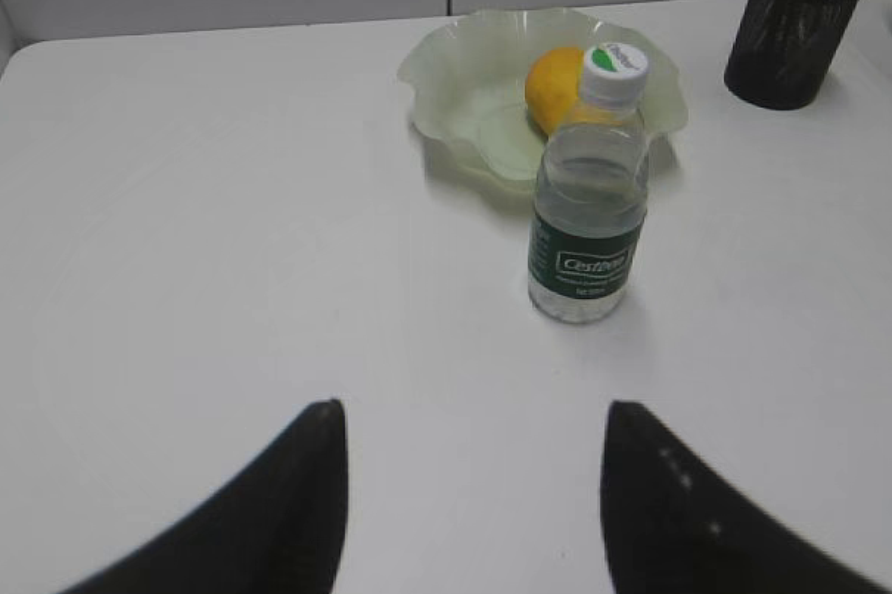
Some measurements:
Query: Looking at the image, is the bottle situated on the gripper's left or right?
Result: right
